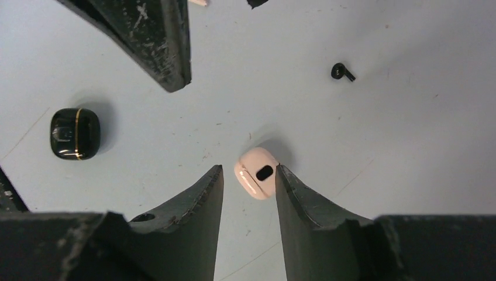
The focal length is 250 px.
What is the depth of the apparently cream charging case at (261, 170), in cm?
25.6
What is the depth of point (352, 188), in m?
0.30
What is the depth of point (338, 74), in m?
0.29
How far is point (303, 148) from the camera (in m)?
0.29
